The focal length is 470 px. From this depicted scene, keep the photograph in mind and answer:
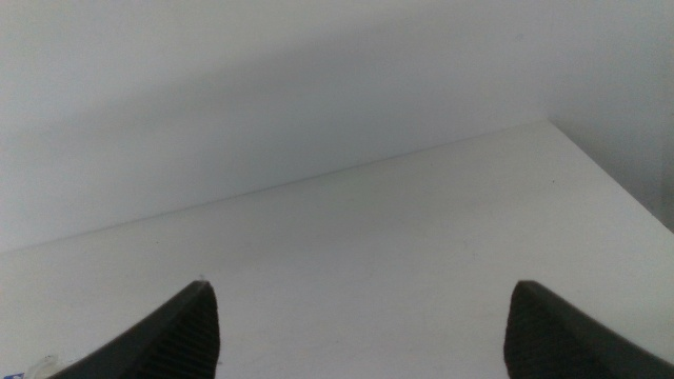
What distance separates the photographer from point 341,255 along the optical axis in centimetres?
46.8

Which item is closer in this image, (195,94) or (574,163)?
(574,163)

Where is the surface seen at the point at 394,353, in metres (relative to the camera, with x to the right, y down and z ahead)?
(0.046, 0.114, 0.338)

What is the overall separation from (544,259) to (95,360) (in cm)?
36.7

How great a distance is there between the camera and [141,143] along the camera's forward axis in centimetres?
63.8

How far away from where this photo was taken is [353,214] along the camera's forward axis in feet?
1.75

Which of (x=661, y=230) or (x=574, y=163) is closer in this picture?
(x=661, y=230)

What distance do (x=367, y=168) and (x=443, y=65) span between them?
16.1cm

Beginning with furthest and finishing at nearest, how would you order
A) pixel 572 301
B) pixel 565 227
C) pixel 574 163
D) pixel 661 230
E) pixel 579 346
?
1. pixel 574 163
2. pixel 565 227
3. pixel 661 230
4. pixel 572 301
5. pixel 579 346

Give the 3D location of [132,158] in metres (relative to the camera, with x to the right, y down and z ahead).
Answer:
(-0.269, -0.045, 0.648)

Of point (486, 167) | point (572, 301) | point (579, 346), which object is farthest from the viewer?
point (486, 167)

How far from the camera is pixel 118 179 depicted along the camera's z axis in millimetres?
664

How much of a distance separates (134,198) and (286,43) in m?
0.31

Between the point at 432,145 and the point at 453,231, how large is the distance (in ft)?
0.67

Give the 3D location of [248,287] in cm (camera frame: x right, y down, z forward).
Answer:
(-8.0, 9.4, 46.4)

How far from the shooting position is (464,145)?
0.61 m

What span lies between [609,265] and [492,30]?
1.039 ft

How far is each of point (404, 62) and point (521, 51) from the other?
13.7 centimetres

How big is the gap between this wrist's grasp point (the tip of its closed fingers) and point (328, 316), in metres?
0.28

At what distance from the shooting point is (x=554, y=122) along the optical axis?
0.61 metres

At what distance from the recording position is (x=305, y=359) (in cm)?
35.8

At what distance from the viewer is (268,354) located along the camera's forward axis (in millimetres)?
374

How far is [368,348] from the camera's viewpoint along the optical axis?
34.9cm

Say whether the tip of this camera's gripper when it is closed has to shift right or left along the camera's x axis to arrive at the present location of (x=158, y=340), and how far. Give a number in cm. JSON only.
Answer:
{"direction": "left", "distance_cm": 3.9}

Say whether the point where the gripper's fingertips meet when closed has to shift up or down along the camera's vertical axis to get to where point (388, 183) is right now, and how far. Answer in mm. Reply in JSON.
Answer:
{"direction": "up", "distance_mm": 42}

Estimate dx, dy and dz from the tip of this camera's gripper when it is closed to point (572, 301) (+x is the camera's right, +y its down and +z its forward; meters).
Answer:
(0.161, 0.044, 0.213)
